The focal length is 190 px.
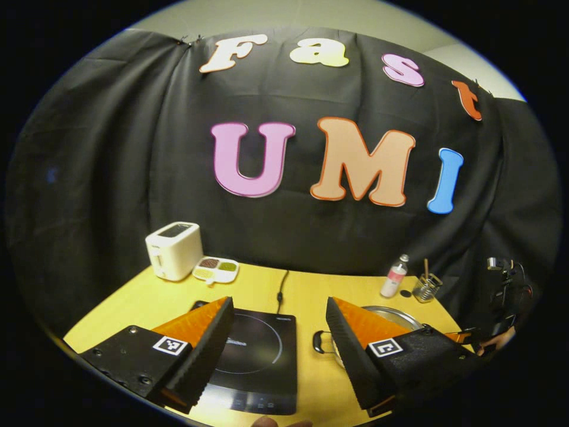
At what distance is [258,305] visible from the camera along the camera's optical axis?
1.597 ft

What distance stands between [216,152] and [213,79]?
392 mm

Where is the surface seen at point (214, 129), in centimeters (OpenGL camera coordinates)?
(-25.6, 35.2, -60.0)

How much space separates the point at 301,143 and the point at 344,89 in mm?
291

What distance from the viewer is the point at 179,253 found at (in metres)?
0.518

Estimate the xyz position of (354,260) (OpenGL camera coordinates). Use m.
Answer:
(0.274, -0.204, -0.682)

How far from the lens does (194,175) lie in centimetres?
65.4

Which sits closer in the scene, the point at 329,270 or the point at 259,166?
the point at 259,166

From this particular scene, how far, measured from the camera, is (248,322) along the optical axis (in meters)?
0.367

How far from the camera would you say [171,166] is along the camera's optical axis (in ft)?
2.125

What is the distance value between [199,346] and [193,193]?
2.294 ft

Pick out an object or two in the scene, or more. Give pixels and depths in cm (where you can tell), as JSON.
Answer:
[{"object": "white toaster", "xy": [173, 250], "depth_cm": 49.1}, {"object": "cord", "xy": [280, 298]}, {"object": "pot", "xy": [397, 314], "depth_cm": 37.1}, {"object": "divided dish", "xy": [215, 270], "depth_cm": 61.5}, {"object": "cooktop", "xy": [258, 350], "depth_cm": 28.7}]

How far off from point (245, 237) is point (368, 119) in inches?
25.88

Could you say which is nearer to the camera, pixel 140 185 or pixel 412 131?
pixel 412 131

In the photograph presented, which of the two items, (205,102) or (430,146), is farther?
(205,102)

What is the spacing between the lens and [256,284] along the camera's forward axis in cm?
58.8

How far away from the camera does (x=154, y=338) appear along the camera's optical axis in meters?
0.058

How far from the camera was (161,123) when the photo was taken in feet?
1.985
